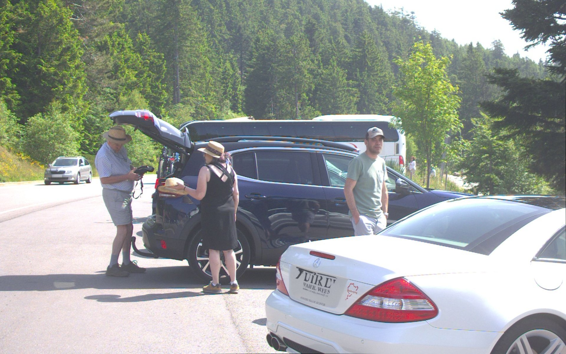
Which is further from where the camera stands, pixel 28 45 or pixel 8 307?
pixel 28 45

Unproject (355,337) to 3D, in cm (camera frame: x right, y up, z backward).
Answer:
(40, -89, -548)

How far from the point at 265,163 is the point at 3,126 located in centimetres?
5999

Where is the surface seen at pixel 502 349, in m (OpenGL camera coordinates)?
(1.19, -0.94, -5.43)

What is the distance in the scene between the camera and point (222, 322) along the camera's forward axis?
9007 mm

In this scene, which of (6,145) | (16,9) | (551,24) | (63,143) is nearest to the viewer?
(551,24)

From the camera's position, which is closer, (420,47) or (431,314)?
(431,314)

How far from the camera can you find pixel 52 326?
28.4ft

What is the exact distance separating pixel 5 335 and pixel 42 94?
7366 centimetres

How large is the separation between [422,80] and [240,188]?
1725cm

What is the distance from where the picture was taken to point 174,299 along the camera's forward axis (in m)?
10.3

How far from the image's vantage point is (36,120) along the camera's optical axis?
239ft

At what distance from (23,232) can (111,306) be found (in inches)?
320

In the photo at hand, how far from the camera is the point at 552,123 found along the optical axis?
817 inches

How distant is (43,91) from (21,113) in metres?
3.41

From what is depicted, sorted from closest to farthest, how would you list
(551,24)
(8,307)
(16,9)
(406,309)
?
(406,309) < (8,307) < (551,24) < (16,9)

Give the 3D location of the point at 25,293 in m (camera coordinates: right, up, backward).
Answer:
(-2.69, -1.26, -10.62)

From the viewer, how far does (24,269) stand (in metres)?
12.5

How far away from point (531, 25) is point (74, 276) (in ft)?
40.8

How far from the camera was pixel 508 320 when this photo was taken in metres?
5.45

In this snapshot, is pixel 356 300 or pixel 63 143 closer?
pixel 356 300

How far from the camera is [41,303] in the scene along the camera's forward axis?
32.8 feet

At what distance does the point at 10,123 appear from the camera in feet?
213
